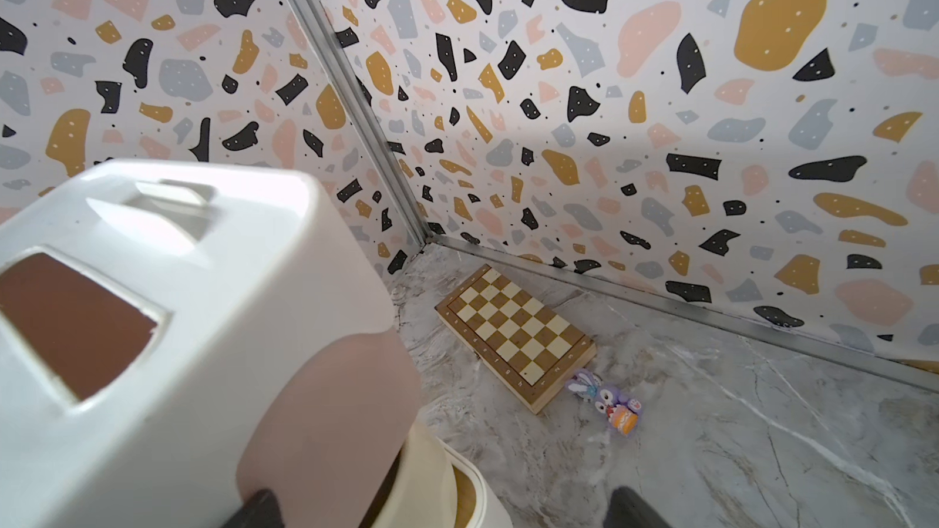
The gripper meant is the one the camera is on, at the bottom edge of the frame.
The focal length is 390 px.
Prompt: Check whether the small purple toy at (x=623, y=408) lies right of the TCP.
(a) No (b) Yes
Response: b

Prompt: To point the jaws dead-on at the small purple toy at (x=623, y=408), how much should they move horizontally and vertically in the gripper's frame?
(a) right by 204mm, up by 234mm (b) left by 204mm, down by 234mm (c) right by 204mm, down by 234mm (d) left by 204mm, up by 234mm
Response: c

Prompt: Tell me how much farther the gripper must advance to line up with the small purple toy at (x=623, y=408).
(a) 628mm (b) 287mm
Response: b

